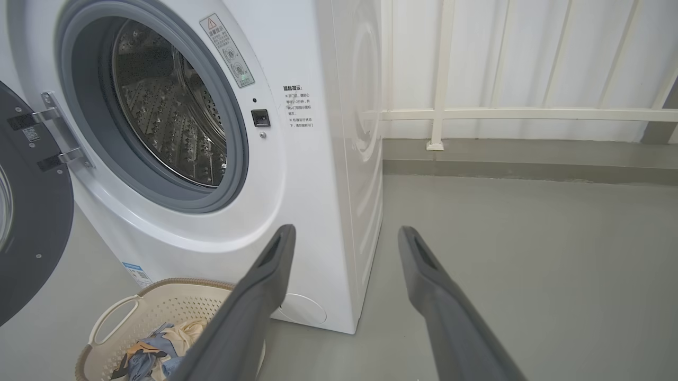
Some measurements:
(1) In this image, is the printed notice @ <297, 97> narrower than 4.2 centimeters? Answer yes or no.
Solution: yes
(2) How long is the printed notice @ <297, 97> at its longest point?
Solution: 4.5 centimeters
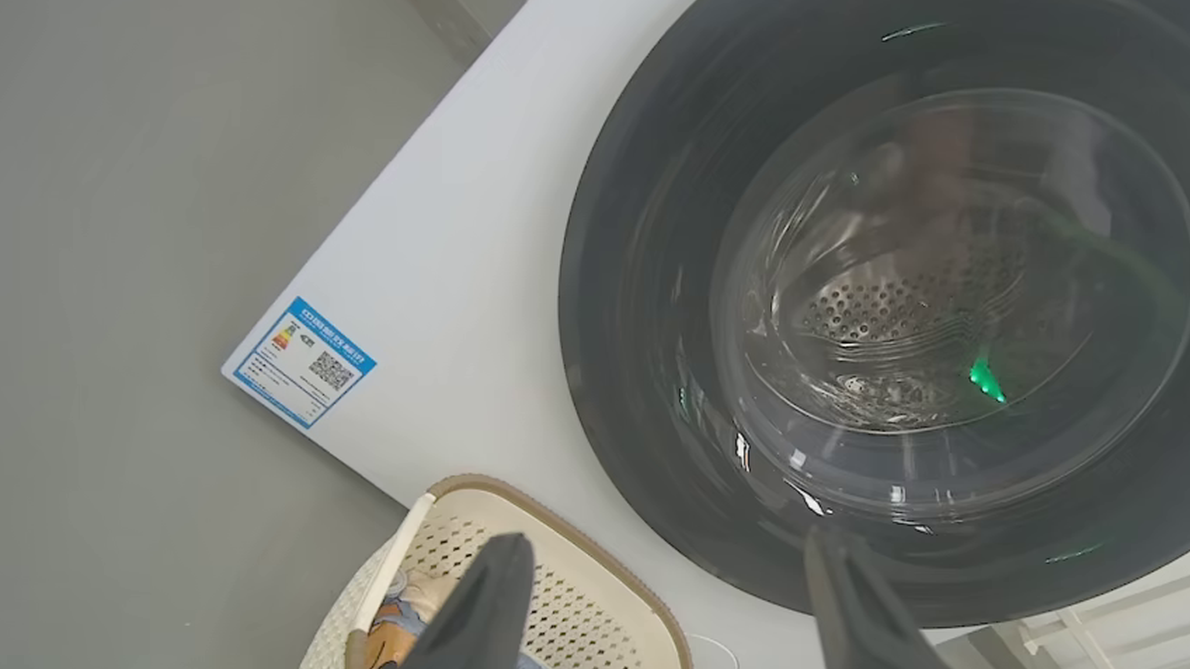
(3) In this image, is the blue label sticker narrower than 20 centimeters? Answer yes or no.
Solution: yes
